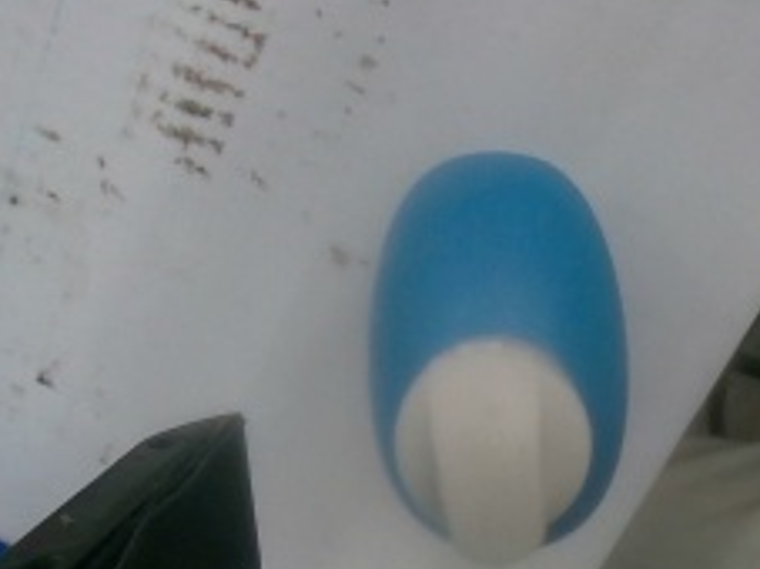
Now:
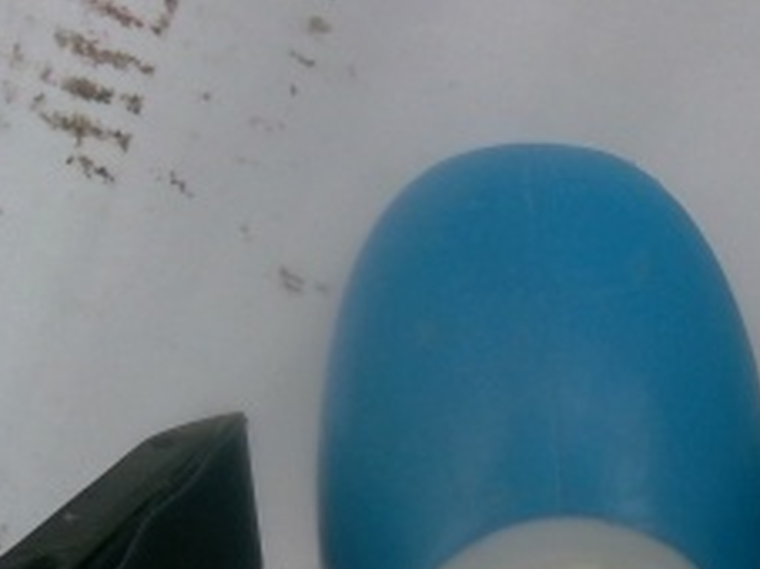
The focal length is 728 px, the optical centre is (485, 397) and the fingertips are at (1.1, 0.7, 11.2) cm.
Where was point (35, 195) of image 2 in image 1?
[150, 187]
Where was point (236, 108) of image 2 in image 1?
[303, 123]
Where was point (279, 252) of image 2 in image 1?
[331, 233]
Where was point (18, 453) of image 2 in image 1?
[124, 388]
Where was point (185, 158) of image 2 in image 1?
[264, 160]
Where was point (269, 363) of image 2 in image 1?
[321, 321]
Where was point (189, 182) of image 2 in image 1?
[265, 178]
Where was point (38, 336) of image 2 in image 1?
[146, 295]
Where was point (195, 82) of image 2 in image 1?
[274, 103]
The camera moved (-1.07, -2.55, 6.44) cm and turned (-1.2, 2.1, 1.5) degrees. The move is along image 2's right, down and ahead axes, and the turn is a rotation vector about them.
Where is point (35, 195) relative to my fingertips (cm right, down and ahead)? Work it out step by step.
In image 1: (150, 187)
Lens distortion: small
Corrected for the turn = (150, 187) rotated by (1.2, -2.1, -1.5) degrees = (109, 176)
Parallax in x = 109 - 35 = 74 px
Pixels from centre = 109 - 485 = -376 px
Depth = (focal length * move right - pixels from centre * move ahead) / parallax = (728 * (-1.07) - (-376) * 6.44) / 74 = (-778.96 - (-2421.44)) / 74 = 1642.48 / 74 = 22.2 cm
Right of the camera: about -13.9 cm
Down from the camera: about -6.2 cm
Offset = (right, down, depth) - fingertips = (-13.9, -6.2, 22.2) - (1.1, 0.7, 11.2) = (-15.0, -6.9, 11.0) cm
Would closing now pinch that exact spot? no
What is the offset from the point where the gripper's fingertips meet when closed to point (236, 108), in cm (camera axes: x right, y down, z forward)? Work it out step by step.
In image 1: (303, 123)
Lens distortion: small
Corrected for the turn = (303, 123) rotated by (1.2, -2.1, -1.5) degrees = (265, 108)
Parallax in x = 265 - 236 = 29 px
Pixels from centre = 265 - 485 = -220 px
Depth = (focal length * move right - pixels from centre * move ahead) / parallax = (728 * (-1.07) - (-220) * 6.44) / 29 = (-778.96 - (-1416.8)) / 29 = 637.84 / 29 = 22.0 cm
Right of the camera = (x - centre x) * depth / focal length = (236 - 485) * 22.0 / 728 = -7.5 cm
Down from the camera = (y - centre y) * depth / focal length = (108 - 397) * 22.0 / 728 = -8.7 cm
Offset = (right, down, depth) - fingertips = (-7.5, -8.7, 22.0) - (1.1, 0.7, 11.2) = (-8.6, -9.4, 10.8) cm
Would closing now pinch that exact spot? no
